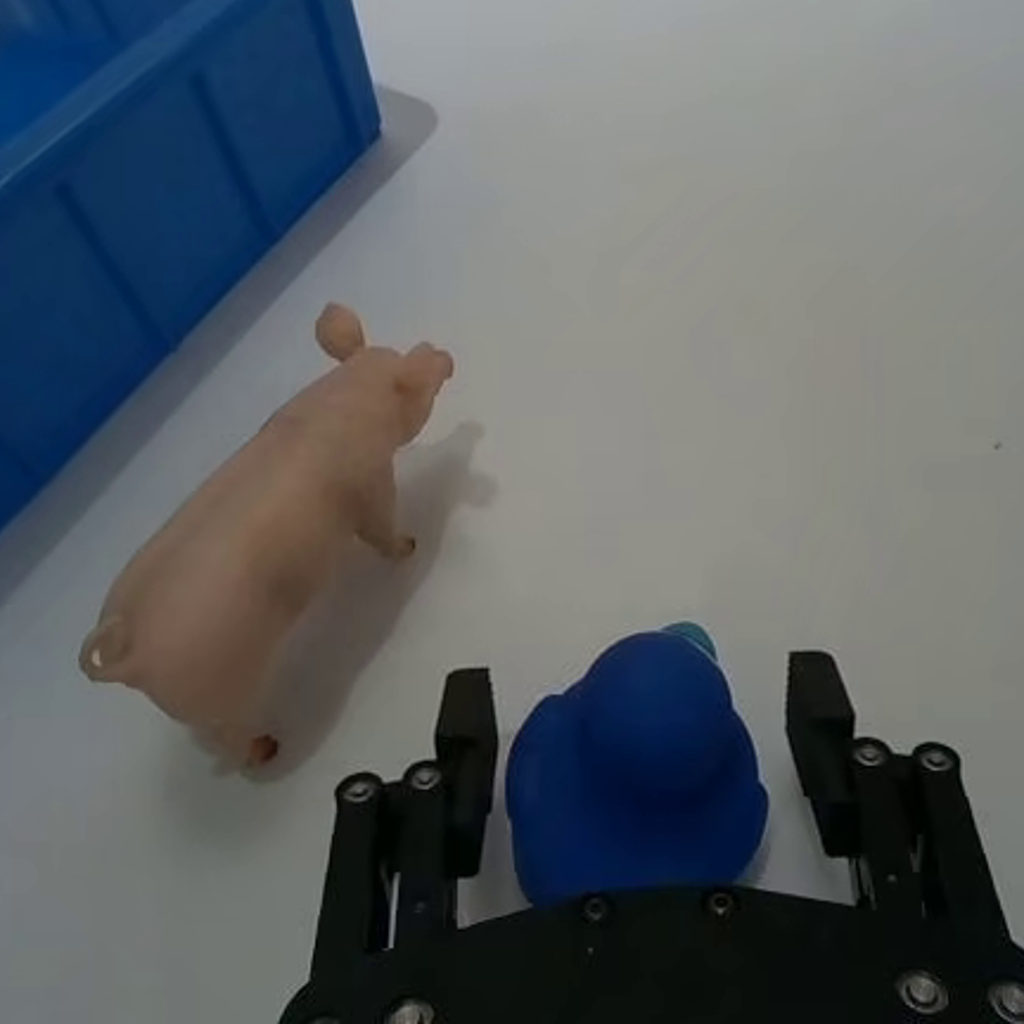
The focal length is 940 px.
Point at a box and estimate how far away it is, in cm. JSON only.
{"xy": [119, 65], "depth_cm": 20.9}
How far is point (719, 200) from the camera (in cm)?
28.5
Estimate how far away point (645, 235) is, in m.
0.277
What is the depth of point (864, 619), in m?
0.204
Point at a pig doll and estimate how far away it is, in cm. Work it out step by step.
Position in the image: (250, 560)
Edge pixels: (164, 712), (410, 349)
Apparent span = √((410 − 164)² + (712 − 349)²) = 439 px
Physical span ≈ 8.4 cm
Depth = focal length × physical span / apparent span = 940 × 8.4 / 439 = 18.0 cm
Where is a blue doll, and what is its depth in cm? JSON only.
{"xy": [641, 783], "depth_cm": 15.4}
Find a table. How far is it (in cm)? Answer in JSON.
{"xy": [928, 242], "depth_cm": 27.0}
